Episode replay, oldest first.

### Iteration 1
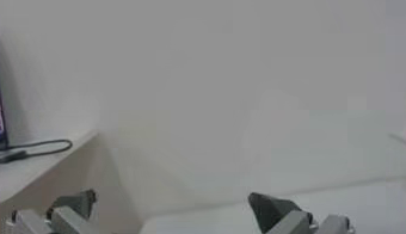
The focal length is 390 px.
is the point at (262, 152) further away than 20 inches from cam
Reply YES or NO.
YES
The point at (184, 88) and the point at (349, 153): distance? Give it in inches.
13 inches
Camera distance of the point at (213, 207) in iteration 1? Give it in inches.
31 inches

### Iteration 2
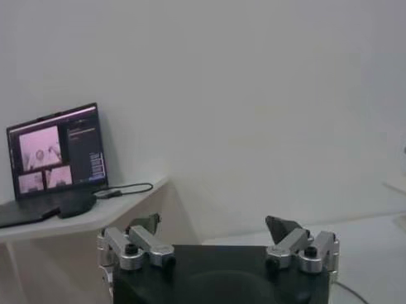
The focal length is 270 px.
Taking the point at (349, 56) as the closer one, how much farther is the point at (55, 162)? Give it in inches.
8 inches
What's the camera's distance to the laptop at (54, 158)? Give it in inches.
34 inches
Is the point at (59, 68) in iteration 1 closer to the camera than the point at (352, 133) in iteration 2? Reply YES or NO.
NO
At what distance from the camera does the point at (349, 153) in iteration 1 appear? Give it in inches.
30 inches
